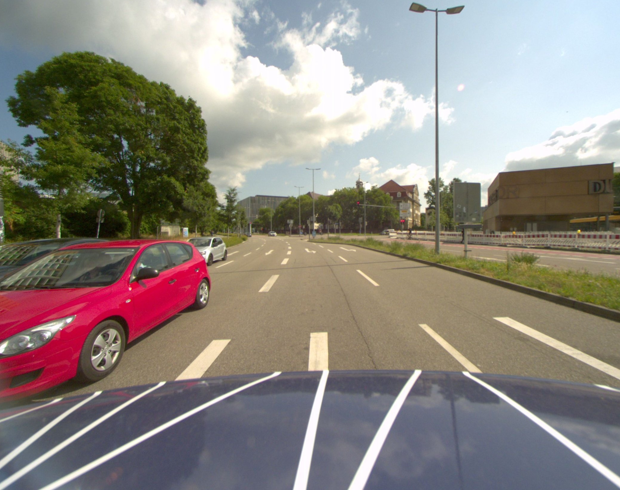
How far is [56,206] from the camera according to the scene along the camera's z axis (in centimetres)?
929

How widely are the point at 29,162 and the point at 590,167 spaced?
39233mm

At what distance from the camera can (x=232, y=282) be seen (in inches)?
379

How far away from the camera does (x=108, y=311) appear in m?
3.30

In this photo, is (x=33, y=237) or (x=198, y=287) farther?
(x=33, y=237)

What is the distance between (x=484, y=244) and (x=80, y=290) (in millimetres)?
29932

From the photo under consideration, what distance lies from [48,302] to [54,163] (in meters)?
8.36

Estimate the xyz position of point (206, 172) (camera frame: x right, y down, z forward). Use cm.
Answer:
(-1128, -798, 3052)

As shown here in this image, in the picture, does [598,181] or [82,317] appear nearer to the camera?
[82,317]

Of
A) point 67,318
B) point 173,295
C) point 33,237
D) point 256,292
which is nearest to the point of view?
point 67,318

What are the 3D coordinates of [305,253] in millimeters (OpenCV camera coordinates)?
(-282, 632, 19562)

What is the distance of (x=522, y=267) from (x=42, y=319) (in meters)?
11.5

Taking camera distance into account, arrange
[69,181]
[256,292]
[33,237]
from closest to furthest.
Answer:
1. [256,292]
2. [69,181]
3. [33,237]

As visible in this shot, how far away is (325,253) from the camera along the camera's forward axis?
65.0 feet

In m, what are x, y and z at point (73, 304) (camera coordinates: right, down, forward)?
(-2.65, 0.67, 3.28)

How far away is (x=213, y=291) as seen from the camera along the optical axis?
8.23 m

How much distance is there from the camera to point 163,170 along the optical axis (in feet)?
94.3

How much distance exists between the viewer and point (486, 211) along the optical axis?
143ft

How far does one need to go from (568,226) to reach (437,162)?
27.7 meters

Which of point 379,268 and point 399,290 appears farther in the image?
point 379,268

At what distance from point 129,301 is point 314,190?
44.8 metres

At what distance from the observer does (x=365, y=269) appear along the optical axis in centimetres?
1118

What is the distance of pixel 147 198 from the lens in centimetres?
2713
